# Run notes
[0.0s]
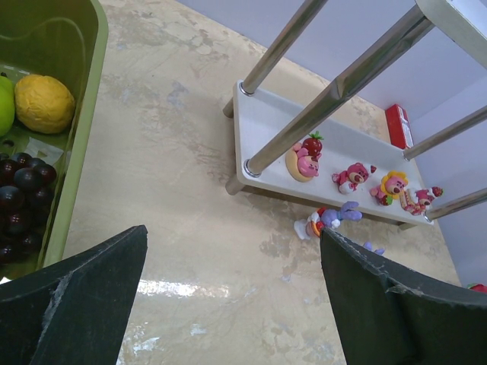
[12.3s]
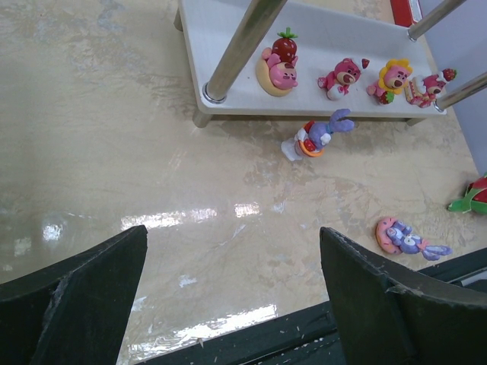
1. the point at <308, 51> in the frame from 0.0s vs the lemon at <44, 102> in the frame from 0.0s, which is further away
point at <308, 51> in the frame from 0.0s
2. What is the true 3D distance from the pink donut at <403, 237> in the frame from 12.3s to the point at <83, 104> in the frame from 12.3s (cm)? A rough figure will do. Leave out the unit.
49
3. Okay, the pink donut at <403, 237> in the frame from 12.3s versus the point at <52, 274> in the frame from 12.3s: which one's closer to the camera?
point at <52, 274> in the frame from 12.3s
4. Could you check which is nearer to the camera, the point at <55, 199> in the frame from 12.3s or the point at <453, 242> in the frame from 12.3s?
point at <55, 199> in the frame from 12.3s
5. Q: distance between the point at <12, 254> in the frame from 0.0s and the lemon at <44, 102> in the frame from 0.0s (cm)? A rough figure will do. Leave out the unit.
15
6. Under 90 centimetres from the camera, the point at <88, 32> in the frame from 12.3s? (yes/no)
Yes
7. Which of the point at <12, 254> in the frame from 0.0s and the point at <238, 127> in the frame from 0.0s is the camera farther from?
point at <238, 127> in the frame from 0.0s
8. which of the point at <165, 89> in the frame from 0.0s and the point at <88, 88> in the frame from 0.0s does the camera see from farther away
point at <165, 89> in the frame from 0.0s
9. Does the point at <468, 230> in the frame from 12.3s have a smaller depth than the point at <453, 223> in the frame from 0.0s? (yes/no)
Yes
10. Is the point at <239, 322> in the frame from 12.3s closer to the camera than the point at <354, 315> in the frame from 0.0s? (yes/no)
No
